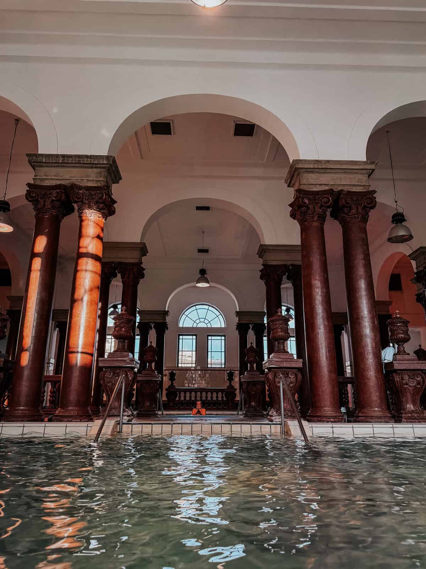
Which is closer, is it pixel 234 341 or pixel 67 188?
pixel 67 188

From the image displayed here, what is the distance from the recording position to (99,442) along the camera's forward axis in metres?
4.77

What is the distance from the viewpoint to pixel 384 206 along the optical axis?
11.5 m

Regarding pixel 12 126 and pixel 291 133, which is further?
pixel 12 126

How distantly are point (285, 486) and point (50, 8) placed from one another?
7845 mm

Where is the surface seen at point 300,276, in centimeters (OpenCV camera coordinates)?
(228, -21, 1098)

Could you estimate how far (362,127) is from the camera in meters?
7.55

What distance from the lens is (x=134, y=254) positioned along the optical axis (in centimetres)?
1083

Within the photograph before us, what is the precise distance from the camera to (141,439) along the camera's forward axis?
203 inches

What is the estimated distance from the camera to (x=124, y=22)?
23.7ft

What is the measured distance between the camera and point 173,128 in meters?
9.80

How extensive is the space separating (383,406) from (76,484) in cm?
527

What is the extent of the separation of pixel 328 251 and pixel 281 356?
10438 millimetres

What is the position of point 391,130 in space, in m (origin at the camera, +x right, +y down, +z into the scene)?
(4.15, -3.58, 9.88)

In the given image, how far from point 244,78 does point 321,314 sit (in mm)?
4479

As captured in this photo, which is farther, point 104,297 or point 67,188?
point 104,297

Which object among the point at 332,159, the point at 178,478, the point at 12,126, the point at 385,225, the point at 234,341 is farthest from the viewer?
the point at 234,341

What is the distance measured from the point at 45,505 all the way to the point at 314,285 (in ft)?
18.5

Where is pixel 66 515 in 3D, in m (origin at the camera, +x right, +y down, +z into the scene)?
(-0.64, 1.01, 1.85)

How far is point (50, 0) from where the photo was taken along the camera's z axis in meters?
6.77

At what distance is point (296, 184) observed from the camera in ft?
24.8

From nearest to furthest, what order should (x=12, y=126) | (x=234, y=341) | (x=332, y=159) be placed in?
(x=332, y=159) → (x=12, y=126) → (x=234, y=341)

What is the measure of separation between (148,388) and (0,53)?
7822 mm
